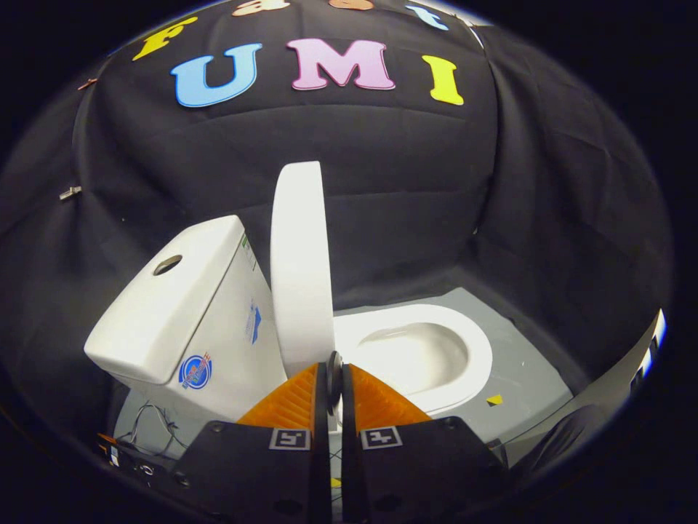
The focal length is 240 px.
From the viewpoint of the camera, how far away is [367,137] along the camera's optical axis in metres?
0.69

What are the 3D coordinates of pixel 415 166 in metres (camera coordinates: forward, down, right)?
(0.792, -0.405, 0.250)

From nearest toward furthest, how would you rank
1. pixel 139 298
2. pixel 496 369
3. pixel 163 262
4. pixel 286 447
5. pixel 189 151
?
pixel 286 447 < pixel 139 298 < pixel 163 262 < pixel 189 151 < pixel 496 369

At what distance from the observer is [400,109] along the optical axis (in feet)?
2.14

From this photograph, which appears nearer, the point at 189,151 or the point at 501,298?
the point at 189,151

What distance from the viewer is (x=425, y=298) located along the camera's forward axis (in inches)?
45.48

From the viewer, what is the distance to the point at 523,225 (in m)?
0.85

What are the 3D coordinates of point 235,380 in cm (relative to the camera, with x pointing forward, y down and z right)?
(24.2, 17.3, -14.3)

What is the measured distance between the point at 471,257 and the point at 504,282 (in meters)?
0.25

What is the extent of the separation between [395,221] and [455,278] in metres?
0.59

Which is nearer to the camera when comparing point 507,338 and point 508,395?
point 508,395

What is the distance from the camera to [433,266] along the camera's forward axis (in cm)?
112.7

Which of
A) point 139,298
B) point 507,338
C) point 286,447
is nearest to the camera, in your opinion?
point 286,447

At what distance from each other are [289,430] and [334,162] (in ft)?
2.58

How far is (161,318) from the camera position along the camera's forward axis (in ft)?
0.54

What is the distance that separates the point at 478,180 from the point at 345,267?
755 millimetres

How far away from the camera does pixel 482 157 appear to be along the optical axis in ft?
2.75

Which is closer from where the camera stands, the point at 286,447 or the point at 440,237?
the point at 286,447

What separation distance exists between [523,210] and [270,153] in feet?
3.43

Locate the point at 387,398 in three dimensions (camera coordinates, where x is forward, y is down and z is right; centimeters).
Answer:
(9.5, 7.4, 2.0)

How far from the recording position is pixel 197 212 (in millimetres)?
675

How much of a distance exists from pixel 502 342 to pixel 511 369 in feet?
0.52

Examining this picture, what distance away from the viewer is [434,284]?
1.21m
